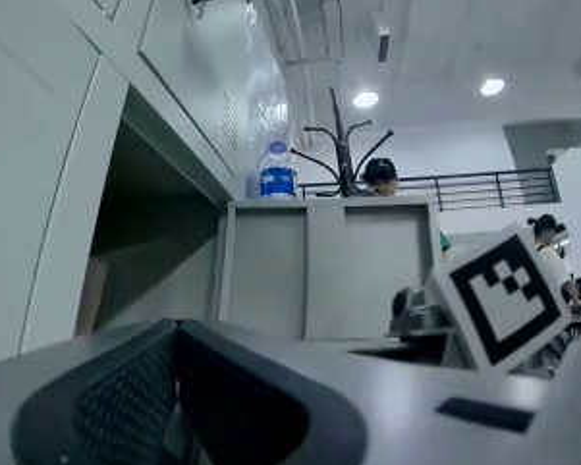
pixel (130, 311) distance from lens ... 41cm
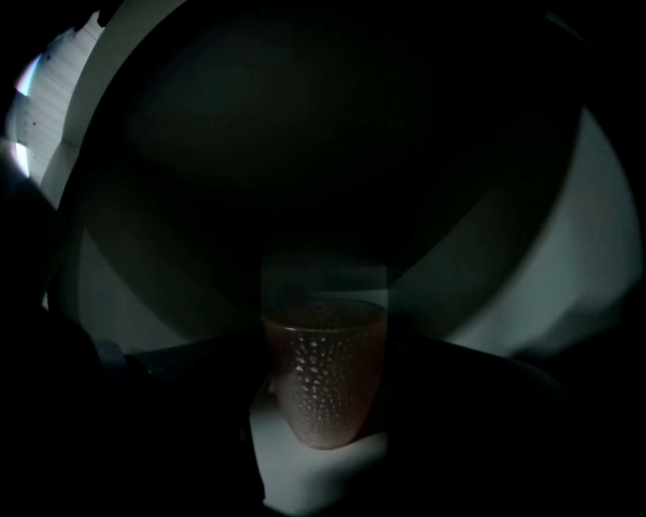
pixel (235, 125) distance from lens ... 7cm
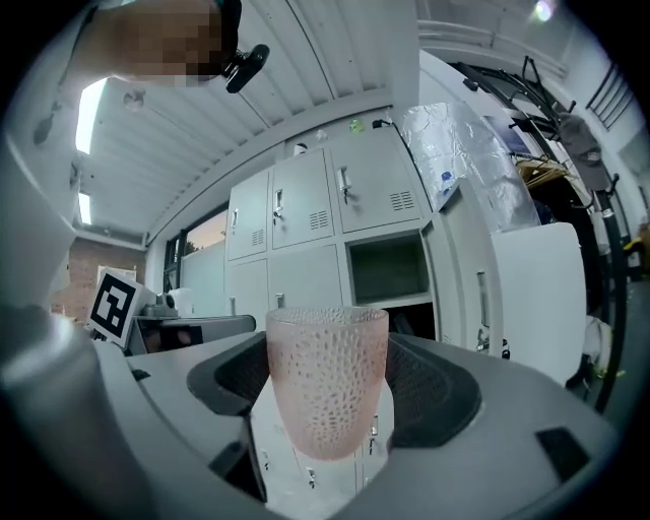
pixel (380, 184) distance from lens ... 48cm
